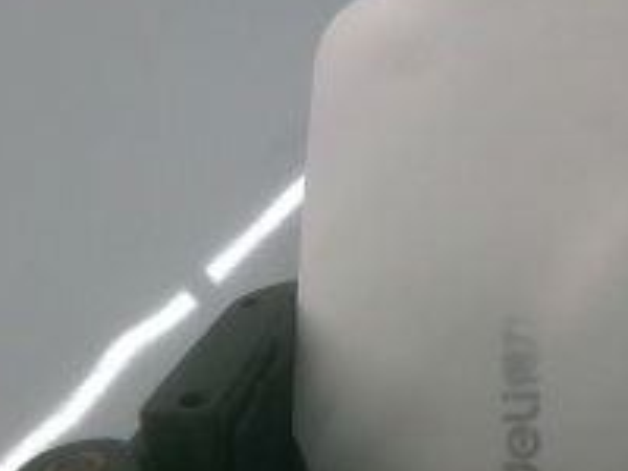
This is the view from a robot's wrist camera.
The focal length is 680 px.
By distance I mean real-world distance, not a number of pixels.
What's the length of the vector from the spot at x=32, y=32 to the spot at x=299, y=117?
10.2 cm.
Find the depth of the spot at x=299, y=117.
24.7 cm.
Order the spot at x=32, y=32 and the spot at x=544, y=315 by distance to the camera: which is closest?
The spot at x=544, y=315.
